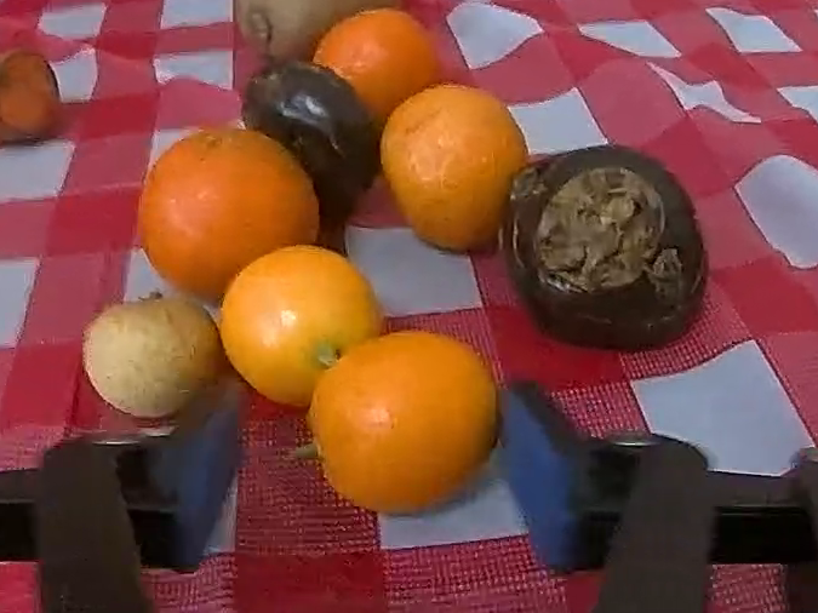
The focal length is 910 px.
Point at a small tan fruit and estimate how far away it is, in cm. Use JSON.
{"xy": [153, 351], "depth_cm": 17.0}
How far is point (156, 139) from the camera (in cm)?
27.9
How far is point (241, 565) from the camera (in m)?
0.147
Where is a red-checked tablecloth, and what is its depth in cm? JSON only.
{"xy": [796, 96], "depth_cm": 28.9}
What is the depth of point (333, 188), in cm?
22.5
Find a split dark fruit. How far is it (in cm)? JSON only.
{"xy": [602, 247], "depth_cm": 17.9}
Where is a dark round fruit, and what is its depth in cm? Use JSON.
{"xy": [314, 125], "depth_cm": 21.8}
